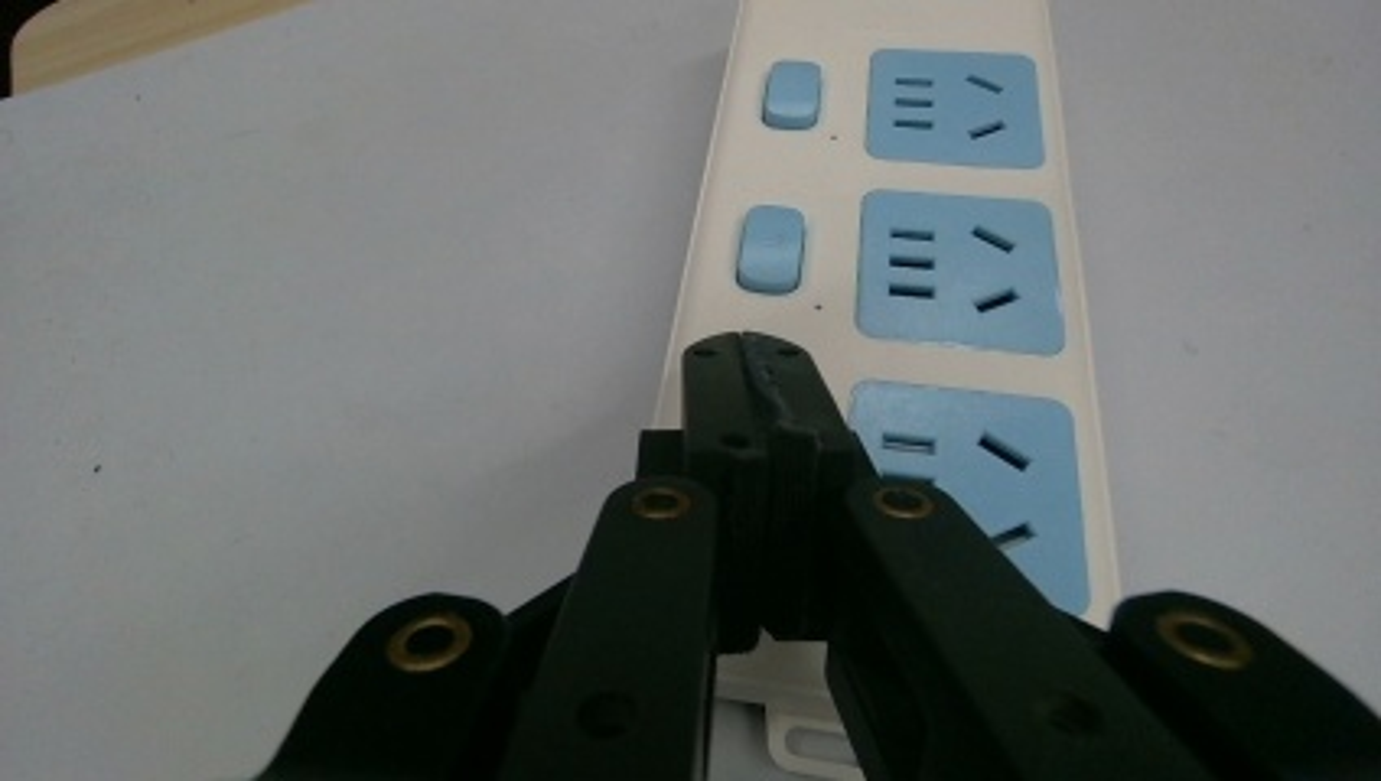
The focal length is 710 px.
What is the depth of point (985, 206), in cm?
13.1
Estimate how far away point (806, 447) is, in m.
0.077
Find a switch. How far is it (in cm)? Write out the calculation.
Location: (773, 252)
Opposite edges: (742, 246), (803, 254)
Span in the image = sqrt((803 - 742)^2 + (254 - 246)^2) = 62 px
Real span: about 1.1 cm
Distance = focal length * real span / span in the image = 710 * 1.1 / 62 = 12.6 cm
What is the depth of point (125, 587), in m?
0.139
